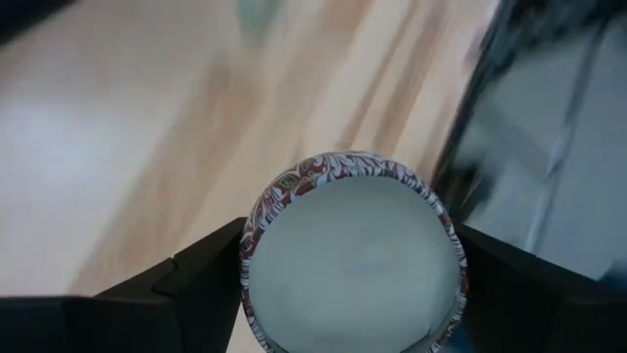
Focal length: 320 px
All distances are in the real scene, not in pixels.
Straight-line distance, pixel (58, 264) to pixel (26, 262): 1.5 cm.
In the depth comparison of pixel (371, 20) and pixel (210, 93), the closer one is pixel (210, 93).
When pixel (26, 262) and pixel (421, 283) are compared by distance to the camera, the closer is pixel (421, 283).
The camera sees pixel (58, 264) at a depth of 19.1 cm.
